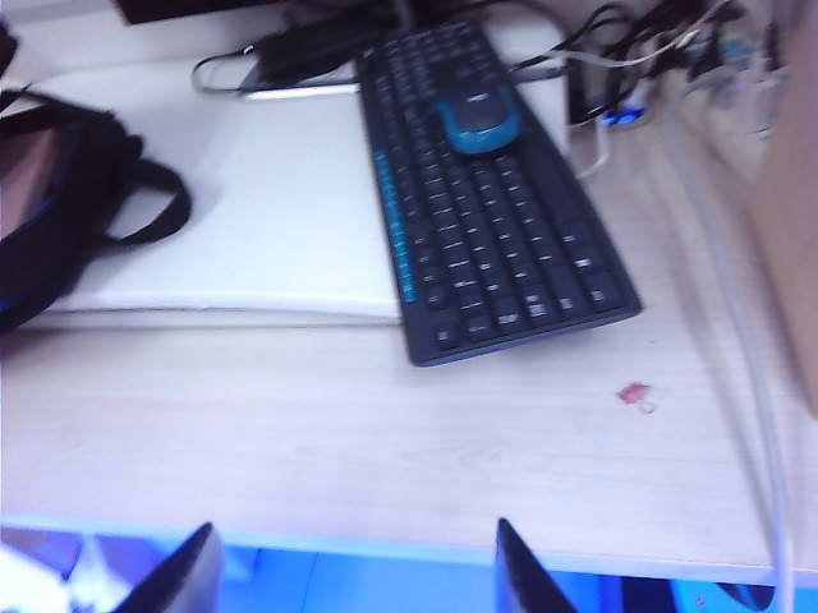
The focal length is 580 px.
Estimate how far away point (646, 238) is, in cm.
48.3
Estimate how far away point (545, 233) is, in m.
0.39
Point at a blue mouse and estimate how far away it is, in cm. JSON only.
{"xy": [473, 118], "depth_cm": 44.6}
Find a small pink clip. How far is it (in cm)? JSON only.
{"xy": [635, 397], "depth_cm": 38.3}
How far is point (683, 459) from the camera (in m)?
0.35
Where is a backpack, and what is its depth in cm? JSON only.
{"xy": [77, 217], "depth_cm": 48.0}
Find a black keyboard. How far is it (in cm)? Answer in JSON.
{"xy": [492, 211], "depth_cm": 41.6}
